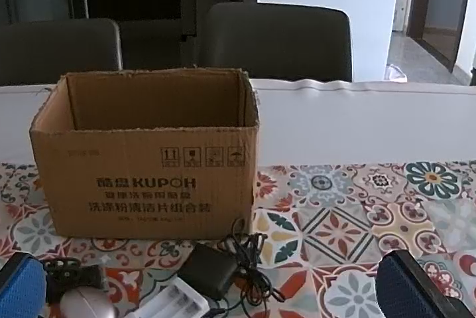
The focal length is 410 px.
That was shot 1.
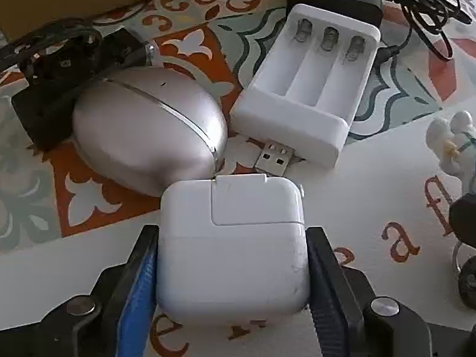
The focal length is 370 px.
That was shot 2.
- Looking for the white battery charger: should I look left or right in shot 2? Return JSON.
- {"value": "right"}
